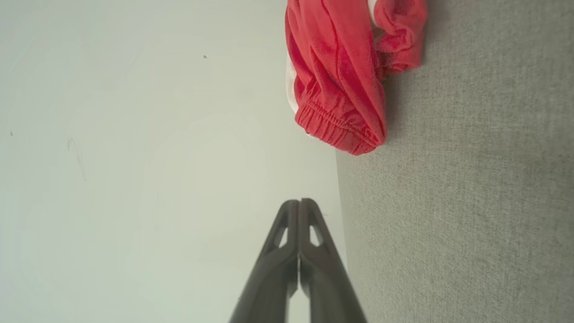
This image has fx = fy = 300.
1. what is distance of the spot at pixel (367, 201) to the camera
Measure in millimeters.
Roughly 262 mm.
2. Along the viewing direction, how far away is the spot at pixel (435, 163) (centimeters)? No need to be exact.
Roughly 16 cm.
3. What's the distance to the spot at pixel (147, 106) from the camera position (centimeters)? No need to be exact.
Roughly 64 cm.
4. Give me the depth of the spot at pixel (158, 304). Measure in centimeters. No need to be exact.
Roughly 67 cm.
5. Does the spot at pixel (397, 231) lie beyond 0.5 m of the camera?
No.
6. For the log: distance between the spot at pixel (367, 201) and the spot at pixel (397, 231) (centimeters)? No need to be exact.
Roughly 6 cm.
